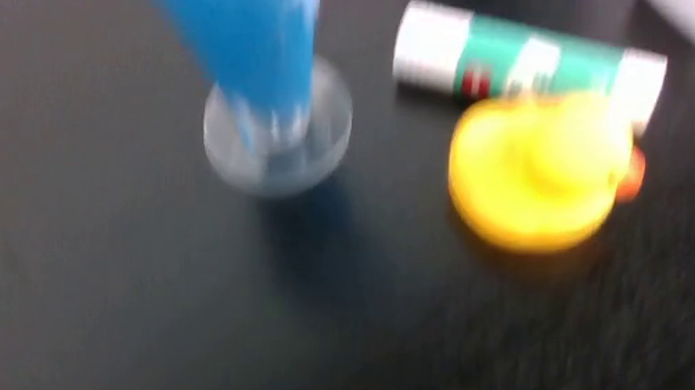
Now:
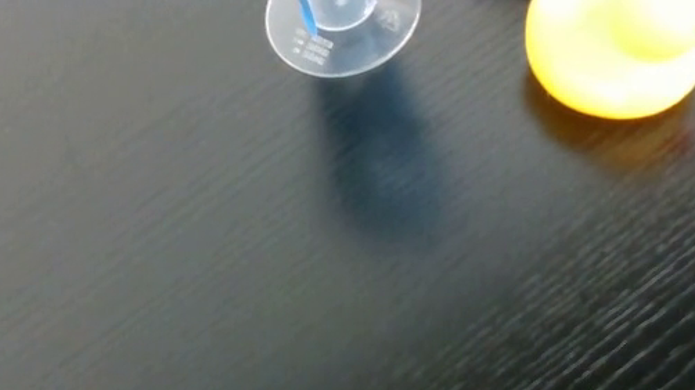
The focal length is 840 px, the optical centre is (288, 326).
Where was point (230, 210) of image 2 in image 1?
[170, 321]
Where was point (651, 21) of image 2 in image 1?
[560, 172]
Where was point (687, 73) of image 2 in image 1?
[593, 210]
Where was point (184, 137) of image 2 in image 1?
[125, 244]
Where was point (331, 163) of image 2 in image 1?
[267, 277]
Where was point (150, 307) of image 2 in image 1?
out of view
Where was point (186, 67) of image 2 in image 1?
[125, 171]
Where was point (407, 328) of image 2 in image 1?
out of view
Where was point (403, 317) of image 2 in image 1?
out of view
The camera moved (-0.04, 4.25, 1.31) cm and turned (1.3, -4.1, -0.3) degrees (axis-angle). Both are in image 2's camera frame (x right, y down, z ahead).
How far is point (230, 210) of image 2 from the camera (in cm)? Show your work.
Match in image 1: (170, 321)
Lens distortion: small
Without the rotation = (170, 321) rotated by (-1.3, 4.1, 0.3) degrees = (231, 340)
Parallax in y = 340 - 210 = 130 px
Pixels from centre = 340 - 326 = 14 px
Depth = (focal length × move down - pixels from centre × move ahead) / parallax = (840 × 4.25 - 14 × 1.31) / 130 = (3570 - 18.34) / 130 = 3551.66 / 130 = 27.3 cm
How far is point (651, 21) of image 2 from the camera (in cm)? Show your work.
Match in image 1: (560, 172)
Lens distortion: small
Without the rotation = (560, 172) rotated by (-1.3, 4.1, 0.3) degrees = (628, 189)
Parallax in y = 189 - 21 = 168 px
Pixels from centre = 189 - 326 = -137 px
Depth = (focal length × move down - pixels from centre × move ahead) / parallax = (840 × 4.25 - (-137) × 1.31) / 168 = (3570 - (-179.47)) / 168 = 3749.47 / 168 = 22.3 cm
